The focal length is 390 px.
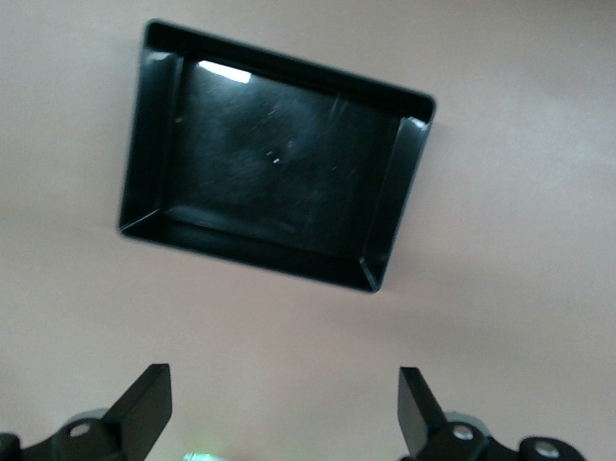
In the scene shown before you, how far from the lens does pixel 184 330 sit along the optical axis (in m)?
0.591

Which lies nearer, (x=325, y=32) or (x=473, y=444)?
(x=473, y=444)

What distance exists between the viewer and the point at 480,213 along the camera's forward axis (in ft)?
1.822

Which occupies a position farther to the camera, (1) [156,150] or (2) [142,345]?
(2) [142,345]

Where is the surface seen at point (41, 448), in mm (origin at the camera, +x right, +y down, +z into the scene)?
(-73, 60, 106)

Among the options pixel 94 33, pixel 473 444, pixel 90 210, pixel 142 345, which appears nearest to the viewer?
pixel 473 444

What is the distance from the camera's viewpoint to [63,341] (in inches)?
23.28

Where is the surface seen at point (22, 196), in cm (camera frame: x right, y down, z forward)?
(-39.6, -4.7, 54.0)

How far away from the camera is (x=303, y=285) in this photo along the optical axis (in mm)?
577

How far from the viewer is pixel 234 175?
1.765 ft

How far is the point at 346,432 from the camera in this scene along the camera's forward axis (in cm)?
63.8

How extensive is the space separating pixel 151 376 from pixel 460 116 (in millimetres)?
512

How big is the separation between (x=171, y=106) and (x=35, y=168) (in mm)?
208

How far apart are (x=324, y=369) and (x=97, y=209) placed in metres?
0.412

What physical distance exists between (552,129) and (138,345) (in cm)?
68.2

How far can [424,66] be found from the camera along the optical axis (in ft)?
1.668

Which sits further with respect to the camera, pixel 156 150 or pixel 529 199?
pixel 529 199

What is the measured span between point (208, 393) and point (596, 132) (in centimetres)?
69.4

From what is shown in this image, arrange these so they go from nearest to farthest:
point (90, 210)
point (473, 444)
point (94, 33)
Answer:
point (473, 444)
point (94, 33)
point (90, 210)

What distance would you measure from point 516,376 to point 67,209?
2.402 feet

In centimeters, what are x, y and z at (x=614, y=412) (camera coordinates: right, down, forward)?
(51.9, 30.9, 63.9)

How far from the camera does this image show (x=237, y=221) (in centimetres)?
55.3

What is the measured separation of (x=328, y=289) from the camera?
1.901ft
